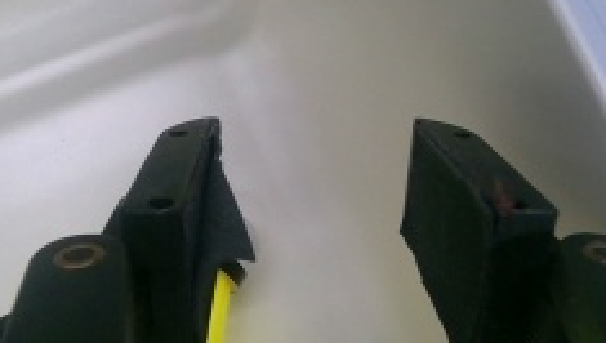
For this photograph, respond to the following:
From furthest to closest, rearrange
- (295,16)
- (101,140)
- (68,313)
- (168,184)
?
(295,16) → (101,140) → (168,184) → (68,313)

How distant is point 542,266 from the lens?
0.084 m

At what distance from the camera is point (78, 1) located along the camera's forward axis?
217 millimetres

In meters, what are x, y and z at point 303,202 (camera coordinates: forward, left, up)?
(0.215, 0.000, -0.012)

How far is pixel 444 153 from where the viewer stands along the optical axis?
101 mm

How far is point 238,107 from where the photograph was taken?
0.717ft

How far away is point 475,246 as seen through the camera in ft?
0.287

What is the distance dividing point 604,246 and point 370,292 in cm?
13.4

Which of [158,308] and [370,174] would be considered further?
[370,174]

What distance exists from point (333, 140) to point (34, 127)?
11.4 centimetres

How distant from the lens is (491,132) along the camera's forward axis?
23.0 centimetres

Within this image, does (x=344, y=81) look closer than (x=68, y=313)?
No

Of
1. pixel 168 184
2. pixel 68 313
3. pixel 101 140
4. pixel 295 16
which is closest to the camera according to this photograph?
pixel 68 313

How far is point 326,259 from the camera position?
0.211 meters

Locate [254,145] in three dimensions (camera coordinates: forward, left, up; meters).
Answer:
(0.216, 0.019, 0.010)

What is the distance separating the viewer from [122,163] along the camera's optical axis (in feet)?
0.684

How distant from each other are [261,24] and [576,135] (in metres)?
0.136

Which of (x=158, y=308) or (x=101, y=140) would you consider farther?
(x=101, y=140)

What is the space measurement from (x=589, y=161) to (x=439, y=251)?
0.525 feet

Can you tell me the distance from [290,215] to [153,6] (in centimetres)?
9.8

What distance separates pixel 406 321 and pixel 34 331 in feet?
0.548

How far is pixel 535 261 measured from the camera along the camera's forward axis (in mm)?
84

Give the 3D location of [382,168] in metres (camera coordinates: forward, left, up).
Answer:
(0.222, -0.031, 0.001)
